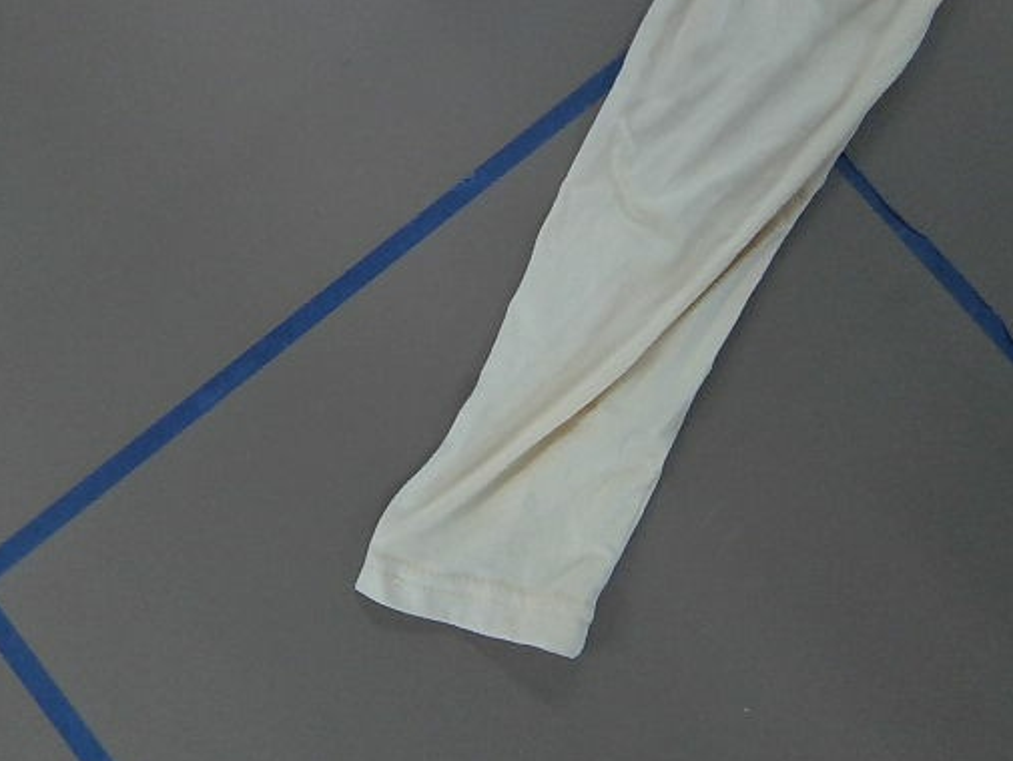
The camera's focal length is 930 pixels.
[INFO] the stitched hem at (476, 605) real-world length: 9.2 centimetres
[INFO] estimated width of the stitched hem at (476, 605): 2.0 centimetres
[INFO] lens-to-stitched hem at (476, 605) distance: 37.6 centimetres
